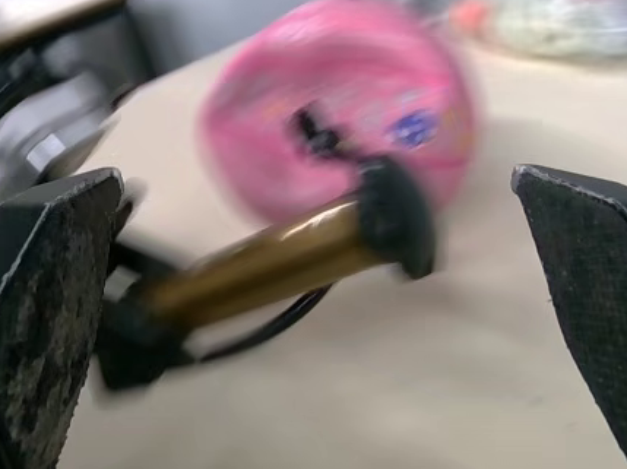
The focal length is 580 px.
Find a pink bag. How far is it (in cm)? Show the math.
Location: (351, 54)
Opposite edges: (201, 118), (466, 93)
Size in pixels = sqrt((466 - 201)^2 + (118 - 93)^2) = 266 px
Physical size: about 16.4 cm
Distance from the camera = focal length * physical size / size in pixels = 580 * 16.4 / 266 = 35.8 cm
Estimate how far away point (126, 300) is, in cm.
23.8
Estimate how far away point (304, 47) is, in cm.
34.4
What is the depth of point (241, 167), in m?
0.356
